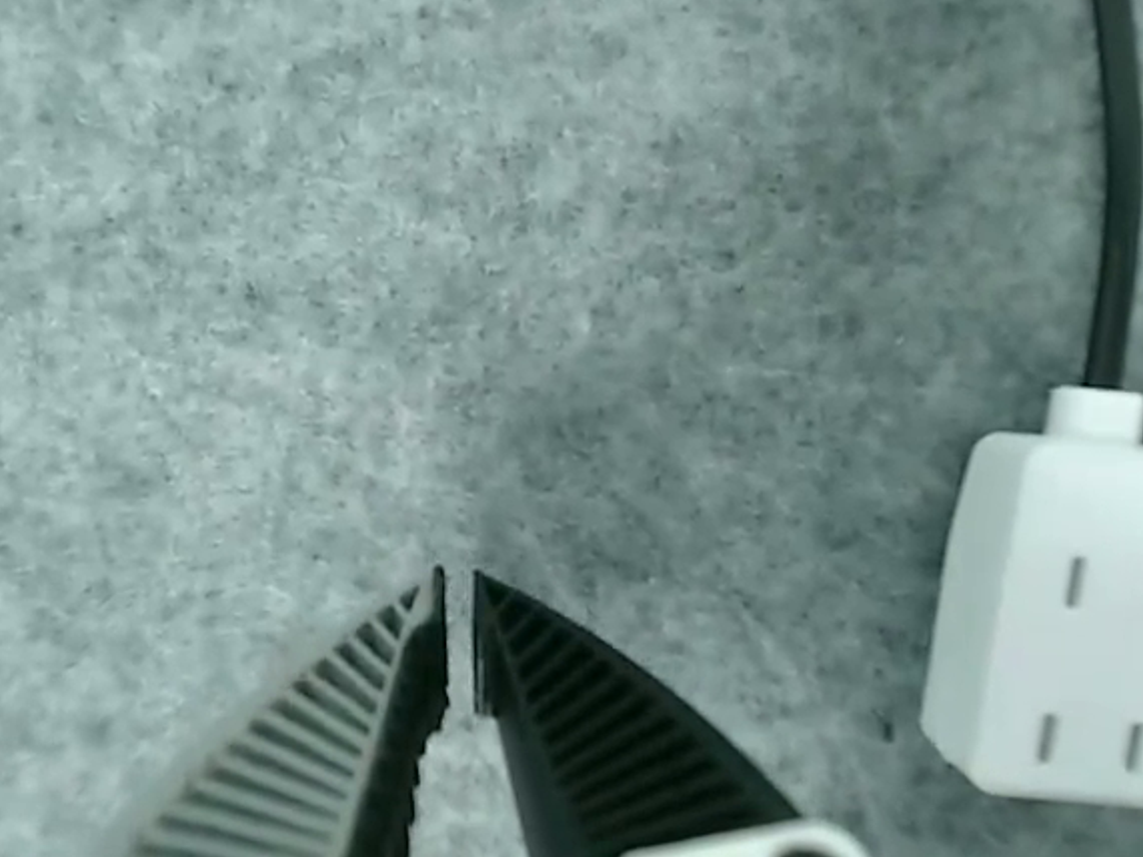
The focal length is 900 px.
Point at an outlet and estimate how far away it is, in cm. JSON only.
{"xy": [1057, 675], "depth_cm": 12.0}
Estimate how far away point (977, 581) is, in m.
0.124
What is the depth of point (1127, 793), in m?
0.120
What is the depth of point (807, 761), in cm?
14.1
